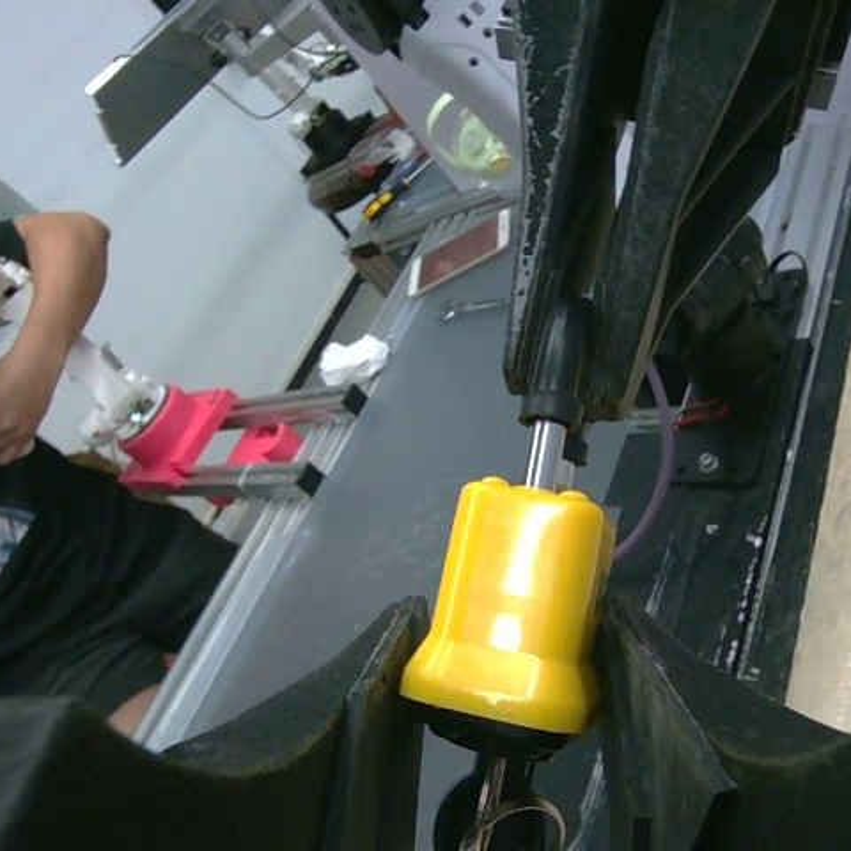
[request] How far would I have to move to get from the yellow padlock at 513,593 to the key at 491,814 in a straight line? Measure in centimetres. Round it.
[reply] About 3cm.
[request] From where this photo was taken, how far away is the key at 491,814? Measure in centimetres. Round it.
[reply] Its depth is about 11cm.
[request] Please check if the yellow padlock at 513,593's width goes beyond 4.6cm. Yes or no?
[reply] no
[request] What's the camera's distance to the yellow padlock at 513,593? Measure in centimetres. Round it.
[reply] It's roughly 11cm from the lens.
